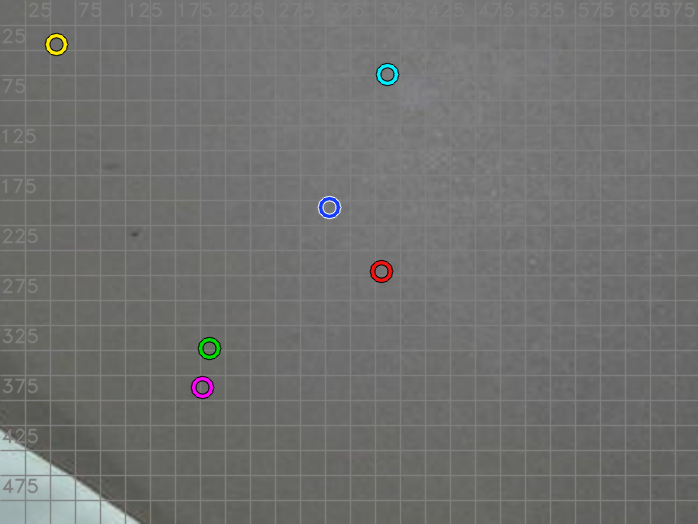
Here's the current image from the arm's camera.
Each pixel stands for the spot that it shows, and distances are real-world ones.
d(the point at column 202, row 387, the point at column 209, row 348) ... 9 millimeters
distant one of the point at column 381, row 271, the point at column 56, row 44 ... The point at column 56, row 44
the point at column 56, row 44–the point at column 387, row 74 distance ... 93 millimeters
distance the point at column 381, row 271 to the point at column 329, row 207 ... 21 millimeters
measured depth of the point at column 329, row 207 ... 230 millimeters
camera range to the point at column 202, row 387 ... 216 millimeters
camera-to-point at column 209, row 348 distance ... 220 millimeters
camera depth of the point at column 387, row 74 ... 244 millimeters
